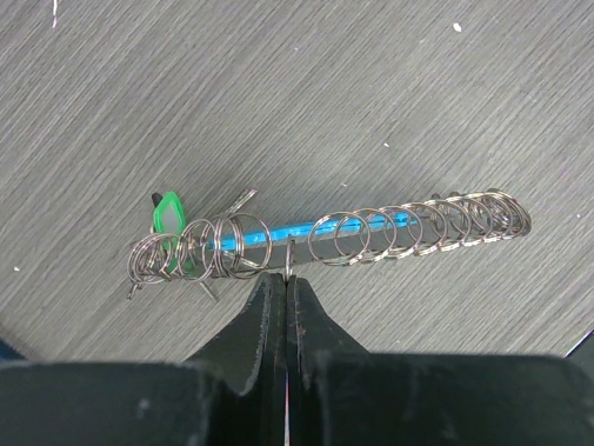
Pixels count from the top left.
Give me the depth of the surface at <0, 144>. 27.9 centimetres
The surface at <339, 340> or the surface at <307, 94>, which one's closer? the surface at <339, 340>
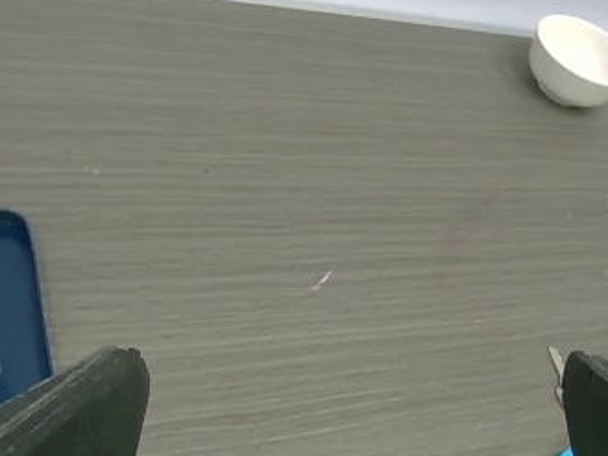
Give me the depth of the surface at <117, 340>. 44.1 centimetres
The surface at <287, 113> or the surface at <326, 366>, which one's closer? the surface at <326, 366>
